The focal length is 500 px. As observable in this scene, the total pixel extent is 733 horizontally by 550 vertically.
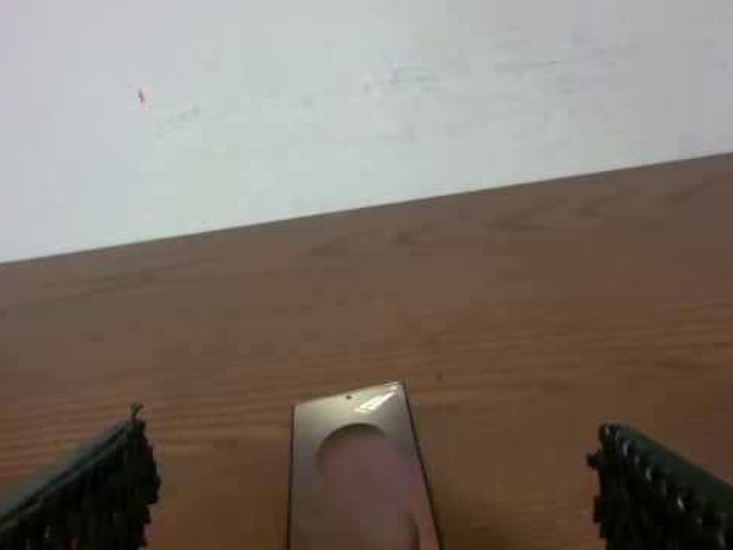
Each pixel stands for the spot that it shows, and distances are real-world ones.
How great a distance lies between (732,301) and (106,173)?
2.108 feet

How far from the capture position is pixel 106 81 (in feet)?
1.780

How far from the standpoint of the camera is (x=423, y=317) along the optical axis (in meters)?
0.410

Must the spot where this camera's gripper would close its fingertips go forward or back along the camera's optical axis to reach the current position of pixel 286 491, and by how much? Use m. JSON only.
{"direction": "forward", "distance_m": 0.191}

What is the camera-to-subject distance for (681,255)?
43.4 centimetres

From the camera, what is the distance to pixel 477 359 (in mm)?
357

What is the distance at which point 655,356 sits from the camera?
0.333m

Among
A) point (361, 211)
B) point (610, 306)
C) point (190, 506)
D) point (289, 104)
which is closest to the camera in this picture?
point (190, 506)

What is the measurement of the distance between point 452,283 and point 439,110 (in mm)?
236

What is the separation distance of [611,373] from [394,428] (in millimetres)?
151

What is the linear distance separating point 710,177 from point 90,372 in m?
0.676

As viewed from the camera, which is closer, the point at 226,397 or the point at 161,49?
the point at 226,397

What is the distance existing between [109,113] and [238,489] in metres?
0.455

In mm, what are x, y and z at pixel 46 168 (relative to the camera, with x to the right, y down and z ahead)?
(-367, -122, 583)

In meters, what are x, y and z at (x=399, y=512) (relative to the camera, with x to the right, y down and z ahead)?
(0.018, 0.127, 0.264)

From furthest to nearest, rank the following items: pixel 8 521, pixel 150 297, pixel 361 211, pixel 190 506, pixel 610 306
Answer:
pixel 361 211 > pixel 150 297 > pixel 610 306 > pixel 190 506 > pixel 8 521

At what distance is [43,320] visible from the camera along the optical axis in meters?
0.491

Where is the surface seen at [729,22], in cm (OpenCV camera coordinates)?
(41.4, -28.8, 54.2)

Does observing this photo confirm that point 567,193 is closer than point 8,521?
No

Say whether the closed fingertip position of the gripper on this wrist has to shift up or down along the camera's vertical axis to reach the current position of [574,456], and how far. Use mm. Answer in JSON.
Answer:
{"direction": "down", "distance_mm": 70}

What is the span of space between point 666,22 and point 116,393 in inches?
26.17

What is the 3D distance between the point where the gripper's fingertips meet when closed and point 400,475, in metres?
0.206

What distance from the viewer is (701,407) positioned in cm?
29.2

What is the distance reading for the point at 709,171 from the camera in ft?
1.905

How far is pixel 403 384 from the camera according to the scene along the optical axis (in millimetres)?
346

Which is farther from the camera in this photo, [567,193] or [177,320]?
[567,193]

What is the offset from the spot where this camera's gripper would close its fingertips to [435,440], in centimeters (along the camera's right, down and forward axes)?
(3.9, 6.7, 20.6)
